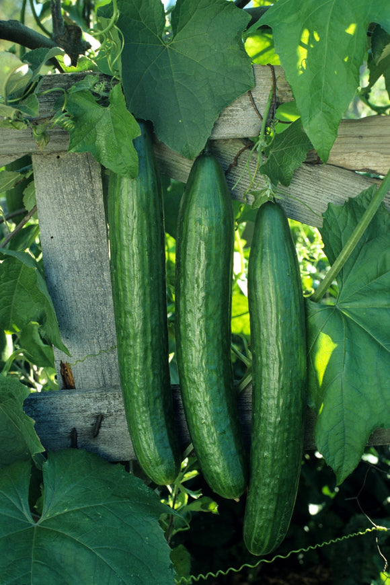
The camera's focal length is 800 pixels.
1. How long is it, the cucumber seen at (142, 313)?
About 0.346m
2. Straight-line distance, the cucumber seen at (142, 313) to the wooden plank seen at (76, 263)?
About 0.105m
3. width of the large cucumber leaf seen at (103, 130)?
About 0.064m
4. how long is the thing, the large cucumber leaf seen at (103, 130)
About 0.097m
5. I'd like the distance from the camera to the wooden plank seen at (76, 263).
About 0.821m
